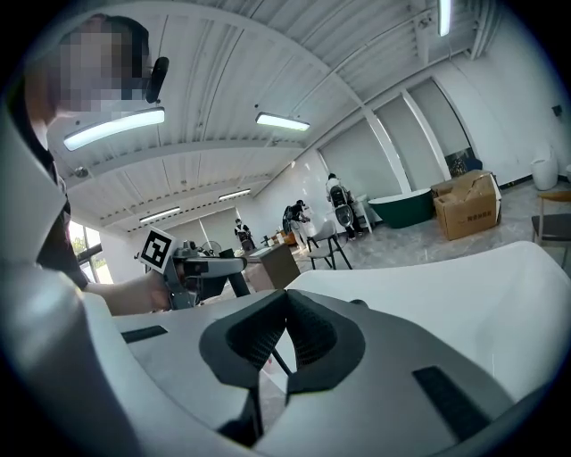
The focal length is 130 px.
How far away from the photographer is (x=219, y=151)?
2.222m

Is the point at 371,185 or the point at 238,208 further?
the point at 238,208

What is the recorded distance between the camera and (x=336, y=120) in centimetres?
264.4

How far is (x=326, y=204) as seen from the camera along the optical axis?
3.952 m

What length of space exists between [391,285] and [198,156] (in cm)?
337.6

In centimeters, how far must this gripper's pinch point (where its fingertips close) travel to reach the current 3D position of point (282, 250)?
169.4

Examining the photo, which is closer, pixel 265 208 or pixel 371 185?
pixel 371 185

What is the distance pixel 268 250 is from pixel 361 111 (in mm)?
3601

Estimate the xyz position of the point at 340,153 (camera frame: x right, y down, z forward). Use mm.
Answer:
(1439, -1888, 3211)

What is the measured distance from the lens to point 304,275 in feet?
3.519

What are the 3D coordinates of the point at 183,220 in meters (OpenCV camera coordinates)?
(-3.854, -0.152, 4.355)

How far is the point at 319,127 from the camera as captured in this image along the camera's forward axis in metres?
2.996

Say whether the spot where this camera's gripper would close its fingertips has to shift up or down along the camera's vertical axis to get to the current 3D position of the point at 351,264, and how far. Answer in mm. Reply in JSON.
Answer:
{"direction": "down", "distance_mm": 565}

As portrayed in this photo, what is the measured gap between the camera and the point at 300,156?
13.093 feet

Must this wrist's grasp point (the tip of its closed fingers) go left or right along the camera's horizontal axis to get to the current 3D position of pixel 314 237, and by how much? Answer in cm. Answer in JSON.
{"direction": "right", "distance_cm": 45.1}

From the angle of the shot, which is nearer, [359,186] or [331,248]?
[331,248]

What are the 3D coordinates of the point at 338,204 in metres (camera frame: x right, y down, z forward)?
(1.068, -0.411, 2.637)

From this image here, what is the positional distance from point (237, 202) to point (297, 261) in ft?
10.766

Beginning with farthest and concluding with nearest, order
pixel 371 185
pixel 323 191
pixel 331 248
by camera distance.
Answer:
pixel 323 191, pixel 371 185, pixel 331 248

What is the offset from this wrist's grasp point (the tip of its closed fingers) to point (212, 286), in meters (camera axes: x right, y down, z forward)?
(-0.136, 0.068, 0.125)

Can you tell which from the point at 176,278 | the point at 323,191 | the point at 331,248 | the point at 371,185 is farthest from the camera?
the point at 323,191

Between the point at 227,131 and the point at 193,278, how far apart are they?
8.918 ft

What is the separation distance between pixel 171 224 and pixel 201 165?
3.100 meters

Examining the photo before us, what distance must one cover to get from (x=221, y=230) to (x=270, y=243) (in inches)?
145.95

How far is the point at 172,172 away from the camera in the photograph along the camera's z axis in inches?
89.68

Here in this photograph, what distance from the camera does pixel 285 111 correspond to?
2.094 m

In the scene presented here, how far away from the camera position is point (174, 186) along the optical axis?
108.50 inches
